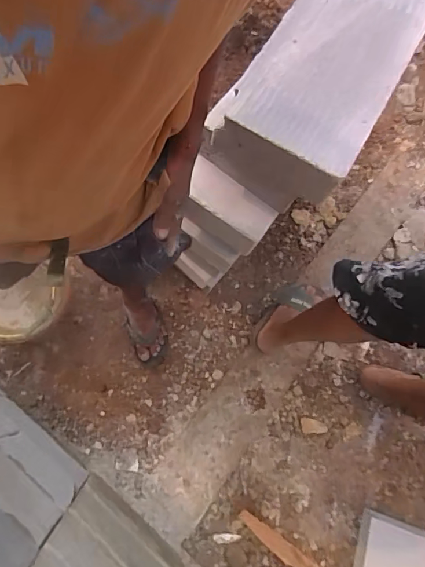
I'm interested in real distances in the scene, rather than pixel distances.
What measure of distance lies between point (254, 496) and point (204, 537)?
0.562 ft

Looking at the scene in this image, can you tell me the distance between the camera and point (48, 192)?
0.335m

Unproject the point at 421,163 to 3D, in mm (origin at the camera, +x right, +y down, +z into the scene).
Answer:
(766, -452, 1665)

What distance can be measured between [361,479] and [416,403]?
262 millimetres

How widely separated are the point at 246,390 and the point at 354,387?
1.054ft

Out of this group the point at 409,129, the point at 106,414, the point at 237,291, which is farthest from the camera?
the point at 409,129

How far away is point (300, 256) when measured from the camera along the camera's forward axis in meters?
1.511

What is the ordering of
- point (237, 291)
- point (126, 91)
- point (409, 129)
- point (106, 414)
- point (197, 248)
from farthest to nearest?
point (409, 129) > point (237, 291) > point (106, 414) > point (197, 248) > point (126, 91)

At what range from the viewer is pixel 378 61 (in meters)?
0.681

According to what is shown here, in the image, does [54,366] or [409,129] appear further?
[409,129]

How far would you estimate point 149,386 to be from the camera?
1.335m

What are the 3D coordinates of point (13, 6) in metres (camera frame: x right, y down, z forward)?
(-0.084, -0.118, 0.170)

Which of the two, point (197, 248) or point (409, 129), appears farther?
point (409, 129)

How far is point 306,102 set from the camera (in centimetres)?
64.3

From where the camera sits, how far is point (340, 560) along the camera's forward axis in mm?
1324

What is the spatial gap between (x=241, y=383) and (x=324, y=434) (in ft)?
0.883

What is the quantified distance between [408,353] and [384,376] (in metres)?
0.143

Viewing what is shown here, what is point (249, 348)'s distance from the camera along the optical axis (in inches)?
54.77

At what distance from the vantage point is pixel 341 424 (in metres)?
1.364

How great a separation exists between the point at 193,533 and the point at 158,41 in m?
1.305

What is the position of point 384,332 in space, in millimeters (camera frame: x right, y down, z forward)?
(310, 83, 853)

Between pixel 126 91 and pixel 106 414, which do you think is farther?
pixel 106 414

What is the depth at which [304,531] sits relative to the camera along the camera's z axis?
132.0 cm
